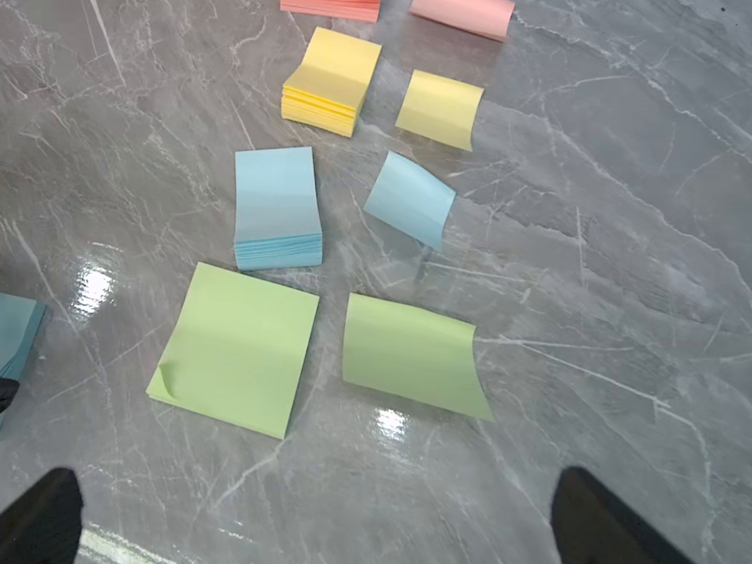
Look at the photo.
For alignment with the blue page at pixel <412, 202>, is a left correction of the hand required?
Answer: No
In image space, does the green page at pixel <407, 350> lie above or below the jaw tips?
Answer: Above
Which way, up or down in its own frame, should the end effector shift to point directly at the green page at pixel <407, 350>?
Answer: Down
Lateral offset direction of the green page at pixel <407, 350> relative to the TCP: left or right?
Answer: Right
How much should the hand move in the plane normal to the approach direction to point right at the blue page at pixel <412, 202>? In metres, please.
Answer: Right 0.060 metres, down 0.048 metres
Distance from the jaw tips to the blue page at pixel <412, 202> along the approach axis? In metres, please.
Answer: 0.228 metres
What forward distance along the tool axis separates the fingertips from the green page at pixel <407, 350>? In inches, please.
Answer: 6.4 inches
